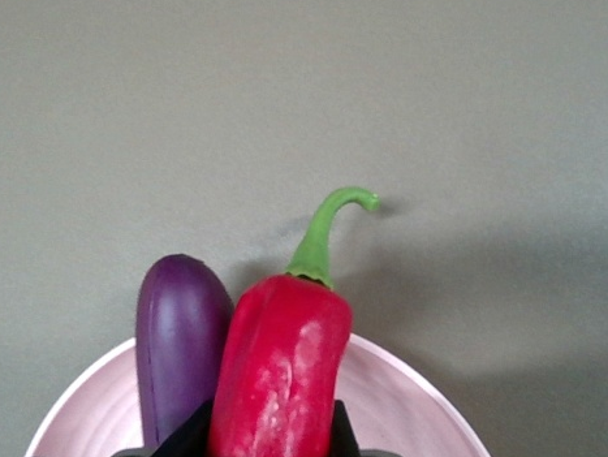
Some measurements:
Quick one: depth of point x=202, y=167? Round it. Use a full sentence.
Along the camera's viewing axis, point x=202, y=167 is 22 cm out.
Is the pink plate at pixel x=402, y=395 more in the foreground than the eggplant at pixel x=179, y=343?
No
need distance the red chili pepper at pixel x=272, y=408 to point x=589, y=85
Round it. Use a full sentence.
The actual distance between the red chili pepper at pixel x=272, y=408 and point x=589, y=85 is close to 18 cm.
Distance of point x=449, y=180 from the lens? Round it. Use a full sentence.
Relative to the camera, point x=449, y=180 sits at a depth of 21 cm.
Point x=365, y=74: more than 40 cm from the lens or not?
No
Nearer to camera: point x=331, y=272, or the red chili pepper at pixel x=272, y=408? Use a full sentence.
Depth-wise, of point x=331, y=272 and the red chili pepper at pixel x=272, y=408, the nearer is the red chili pepper at pixel x=272, y=408.
